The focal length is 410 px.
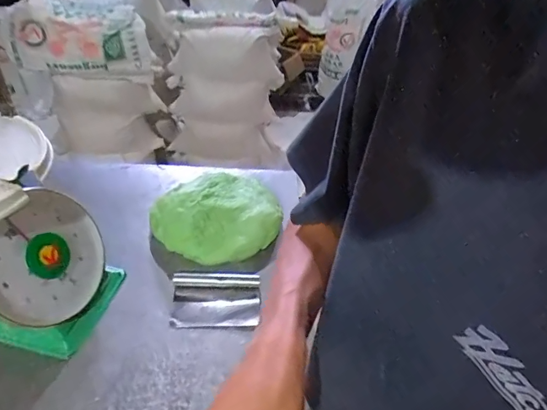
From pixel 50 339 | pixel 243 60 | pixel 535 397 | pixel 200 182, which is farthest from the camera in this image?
pixel 243 60

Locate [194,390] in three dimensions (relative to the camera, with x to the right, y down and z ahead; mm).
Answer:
(-113, 266, 588)

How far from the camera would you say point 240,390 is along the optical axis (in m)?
0.256

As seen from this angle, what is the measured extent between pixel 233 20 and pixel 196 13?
0.479 feet

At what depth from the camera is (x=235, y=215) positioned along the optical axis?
0.779m

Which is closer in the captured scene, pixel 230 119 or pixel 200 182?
pixel 200 182

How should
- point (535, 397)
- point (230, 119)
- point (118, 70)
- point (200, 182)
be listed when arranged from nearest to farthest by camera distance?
point (535, 397) < point (200, 182) < point (118, 70) < point (230, 119)

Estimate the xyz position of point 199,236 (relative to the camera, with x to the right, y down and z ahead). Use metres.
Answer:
(-0.136, 0.057, 0.750)

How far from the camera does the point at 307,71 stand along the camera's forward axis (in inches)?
107.95

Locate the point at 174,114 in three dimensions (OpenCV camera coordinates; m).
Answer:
(-0.420, -0.383, 1.742)

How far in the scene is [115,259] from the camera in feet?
2.356

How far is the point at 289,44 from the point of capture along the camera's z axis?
273.9 centimetres

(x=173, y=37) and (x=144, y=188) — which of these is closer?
(x=144, y=188)

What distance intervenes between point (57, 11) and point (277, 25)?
764 millimetres

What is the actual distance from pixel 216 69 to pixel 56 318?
1.118 metres

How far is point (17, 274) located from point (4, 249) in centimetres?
3.9

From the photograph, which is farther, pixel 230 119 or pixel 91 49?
pixel 230 119

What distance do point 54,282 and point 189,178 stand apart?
1.372 ft

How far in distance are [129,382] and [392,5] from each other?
579 mm

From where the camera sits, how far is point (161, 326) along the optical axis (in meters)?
0.660

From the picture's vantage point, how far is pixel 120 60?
53.86 inches

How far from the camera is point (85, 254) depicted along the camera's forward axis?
0.659 meters

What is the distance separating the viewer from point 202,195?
2.572 ft
